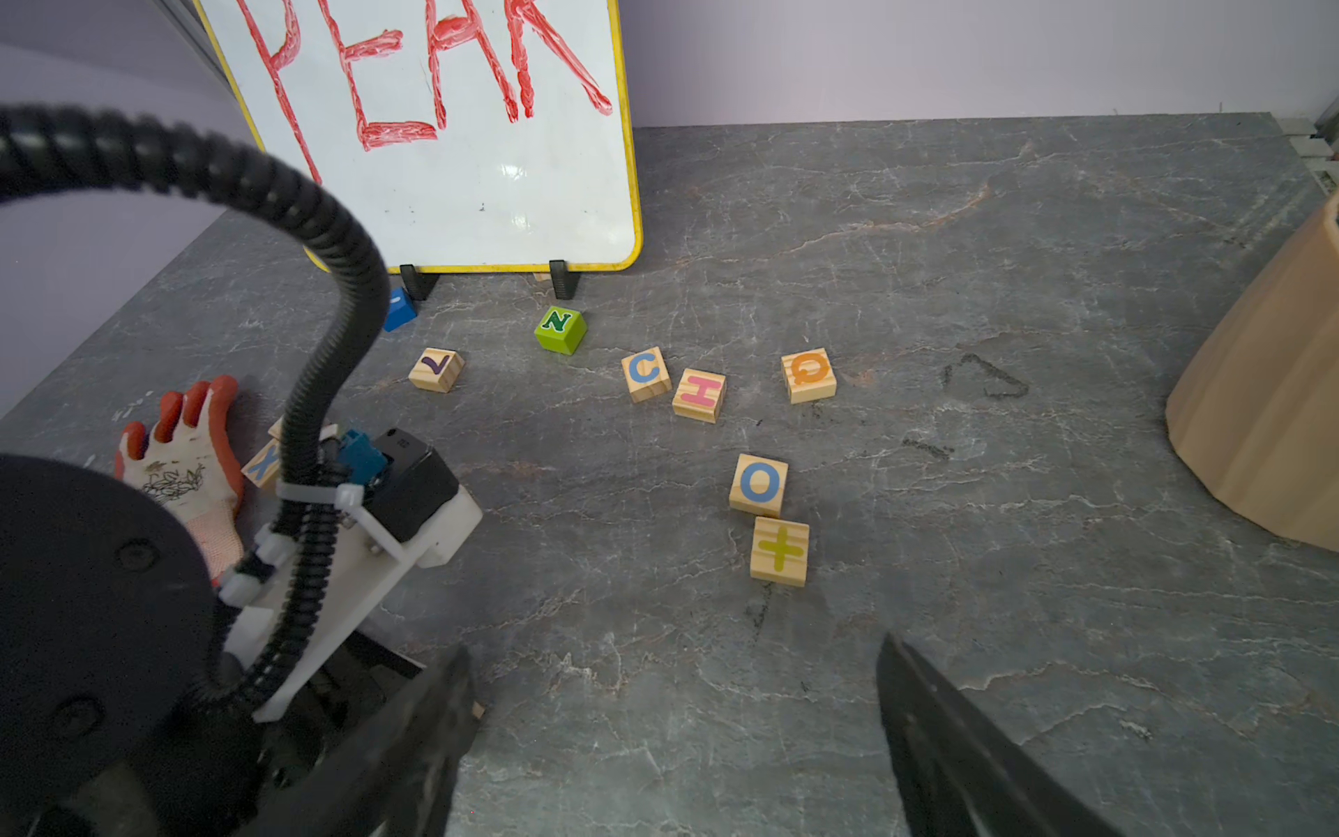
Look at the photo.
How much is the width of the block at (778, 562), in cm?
3.0 centimetres
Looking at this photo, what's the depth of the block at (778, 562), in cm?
25.4 centimetres
